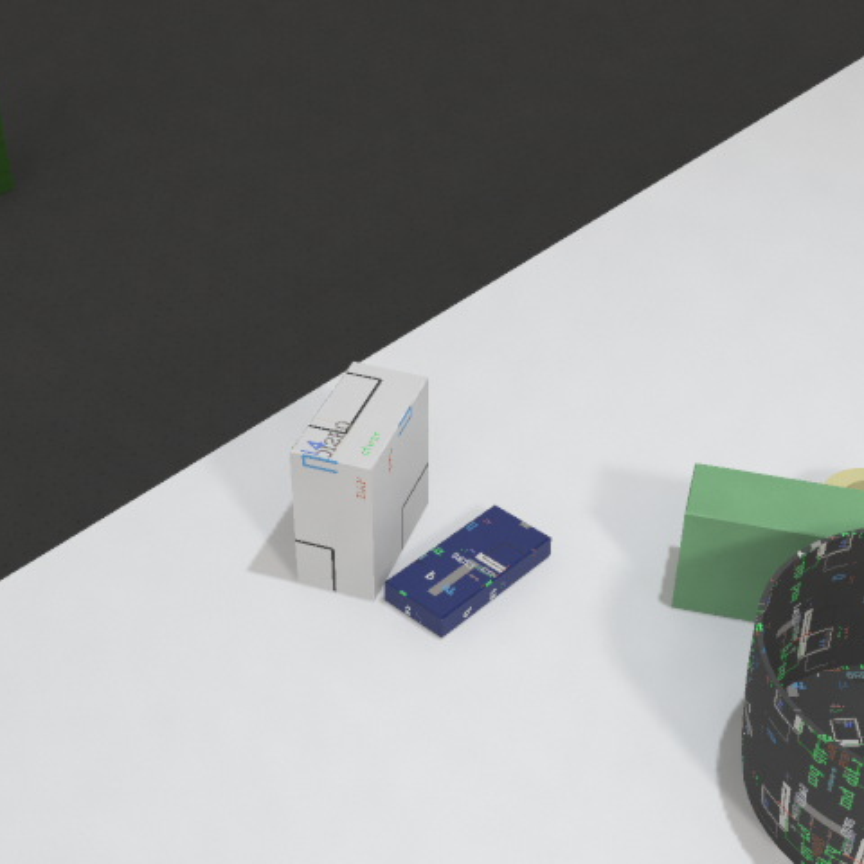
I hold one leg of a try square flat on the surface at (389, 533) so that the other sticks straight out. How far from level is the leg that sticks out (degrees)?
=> 0
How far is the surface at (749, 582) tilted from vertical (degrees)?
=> 0
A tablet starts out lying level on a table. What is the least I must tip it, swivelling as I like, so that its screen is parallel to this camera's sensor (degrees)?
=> 53
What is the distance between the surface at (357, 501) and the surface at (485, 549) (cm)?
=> 7.4
